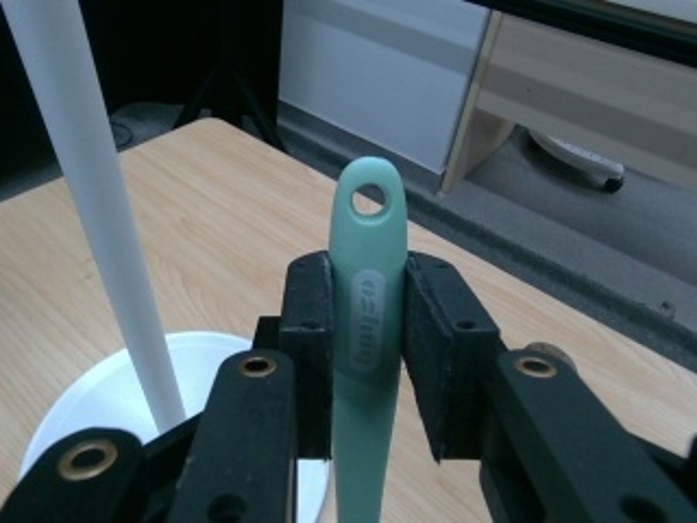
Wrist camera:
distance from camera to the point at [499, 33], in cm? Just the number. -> 127.6
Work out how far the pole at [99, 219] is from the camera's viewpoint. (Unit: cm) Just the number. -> 16.7
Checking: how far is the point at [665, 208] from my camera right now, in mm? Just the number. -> 1716
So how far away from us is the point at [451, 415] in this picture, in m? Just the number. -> 0.079
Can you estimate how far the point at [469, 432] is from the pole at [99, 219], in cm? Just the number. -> 14.7
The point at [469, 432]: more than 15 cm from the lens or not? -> No
